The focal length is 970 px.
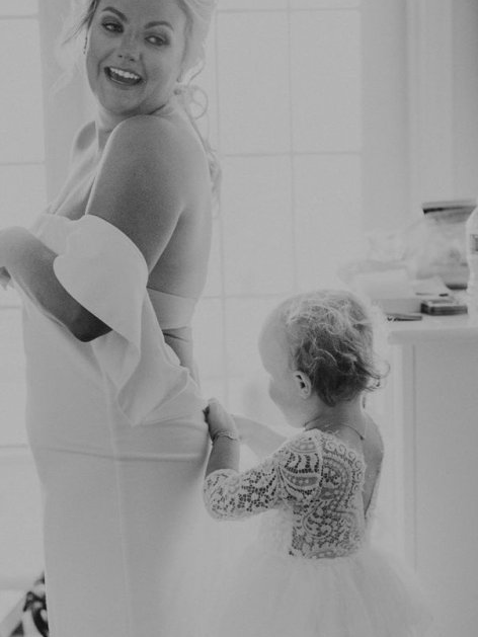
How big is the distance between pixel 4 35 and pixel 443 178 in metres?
1.19

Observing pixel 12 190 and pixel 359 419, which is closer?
pixel 359 419

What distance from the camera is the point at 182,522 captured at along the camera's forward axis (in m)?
1.44

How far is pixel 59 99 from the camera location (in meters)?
2.51

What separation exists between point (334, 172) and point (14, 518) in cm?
137

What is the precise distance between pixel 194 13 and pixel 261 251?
1.19m

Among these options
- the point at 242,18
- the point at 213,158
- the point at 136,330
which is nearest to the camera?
the point at 136,330

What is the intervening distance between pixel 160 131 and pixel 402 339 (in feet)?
1.70

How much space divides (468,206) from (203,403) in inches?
35.3

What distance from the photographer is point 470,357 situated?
1.58 m

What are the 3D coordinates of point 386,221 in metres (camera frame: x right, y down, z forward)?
(0.39, -0.26, 2.55)

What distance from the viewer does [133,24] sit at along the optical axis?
1388mm

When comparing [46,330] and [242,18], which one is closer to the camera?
[46,330]

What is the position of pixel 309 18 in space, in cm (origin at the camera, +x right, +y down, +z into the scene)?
(18, -77, 249)

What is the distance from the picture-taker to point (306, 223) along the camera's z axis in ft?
8.43

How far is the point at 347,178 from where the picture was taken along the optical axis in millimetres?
2552

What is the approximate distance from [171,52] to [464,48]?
1.33 metres

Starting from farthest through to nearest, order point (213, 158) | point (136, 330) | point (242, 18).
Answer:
point (242, 18) → point (213, 158) → point (136, 330)

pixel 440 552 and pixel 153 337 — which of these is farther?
pixel 440 552

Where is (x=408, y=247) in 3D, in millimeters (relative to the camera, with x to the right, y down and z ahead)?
(386, -161, 2204)

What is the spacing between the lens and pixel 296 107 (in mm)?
2520

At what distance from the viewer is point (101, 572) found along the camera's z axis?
140 centimetres

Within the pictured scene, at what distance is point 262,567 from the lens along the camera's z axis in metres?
1.37
